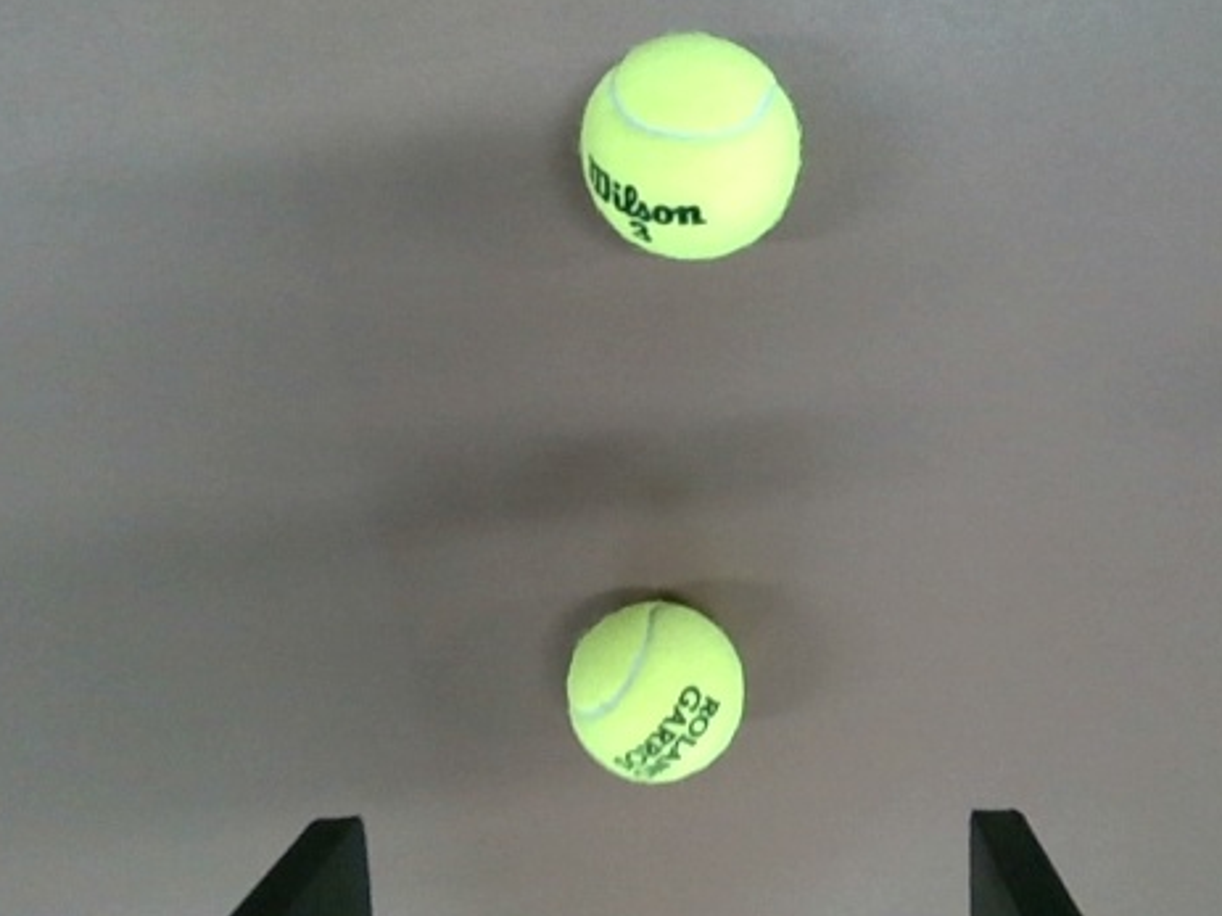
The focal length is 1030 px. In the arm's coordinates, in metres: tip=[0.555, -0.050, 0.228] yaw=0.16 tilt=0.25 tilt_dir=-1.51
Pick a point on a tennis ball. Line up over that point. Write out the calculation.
Tennis ball: pixel (692, 130)
Spot straight below the gripper: (717, 396)
Gap right in the image ≈ -0.003 m
Gap up in the image ≈ 0.098 m
Image right, in the arm's axes = (cos(yaw), sin(yaw)) = (cos(0.16), sin(0.16)) = (0.987, 0.159)
Image up, in the arm's axes = (-sin(yaw), cos(yaw)) = (-0.159, 0.987)
Move = gap right · image right + gap up · image up = -0.003 · (0.987, 0.159) + 0.098 · (-0.159, 0.987) = (-0.019, 0.096) m
Target = tip + move = (0.555, -0.050) + (-0.019, 0.096) = (0.536, 0.046) m
Distance to move = √((-0.019)² + 0.096²) = 0.098 m
Lined up to begin with (within 0.02 m)? 0.098 ≥ 0.02, so no
